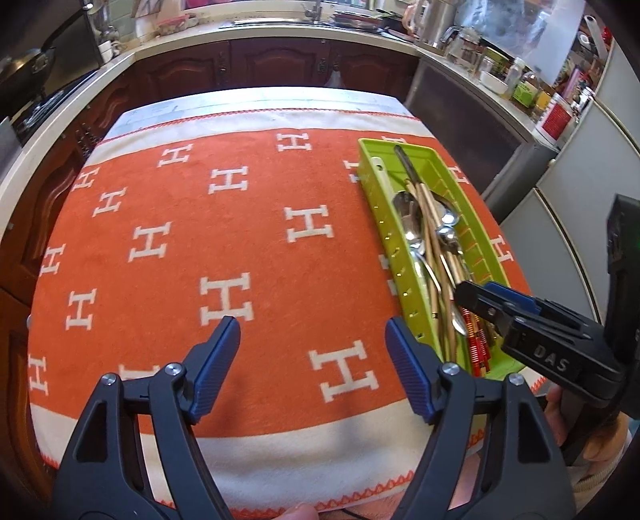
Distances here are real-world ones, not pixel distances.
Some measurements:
Input: Say how far the spot at pixel x=456, y=208 is from the spot at pixel x=363, y=348.
Output: 20.2 centimeters
Input: Camera-wise, the spot at pixel x=201, y=272 or the spot at pixel x=173, y=167, which is closer?
Output: the spot at pixel x=201, y=272
Input: What's the camera depth reading for the spot at pixel x=363, y=348?
Output: 19.3 centimeters
Input: The spot at pixel x=456, y=208 and the spot at pixel x=404, y=427: which one is nearer to the camera?
Output: the spot at pixel x=404, y=427
Input: Tell me the distance between the camera and the spot at pixel x=233, y=329.
Output: 11.2 centimeters
Input: Check whether the distance from the camera to the spot at pixel x=171, y=192 exceeds 14 centimeters.
Output: yes
